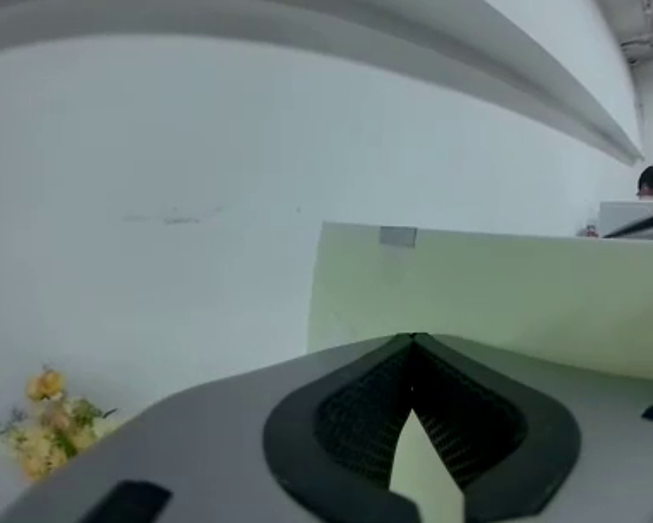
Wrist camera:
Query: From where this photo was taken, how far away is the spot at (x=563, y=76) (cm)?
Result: 49.2 centimetres
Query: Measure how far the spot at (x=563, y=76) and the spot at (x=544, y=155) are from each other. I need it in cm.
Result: 31.6 centimetres
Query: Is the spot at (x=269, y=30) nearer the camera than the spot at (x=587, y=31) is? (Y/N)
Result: Y
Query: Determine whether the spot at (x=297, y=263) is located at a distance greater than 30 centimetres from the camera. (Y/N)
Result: Y
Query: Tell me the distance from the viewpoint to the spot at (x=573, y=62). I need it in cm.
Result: 45.8 centimetres
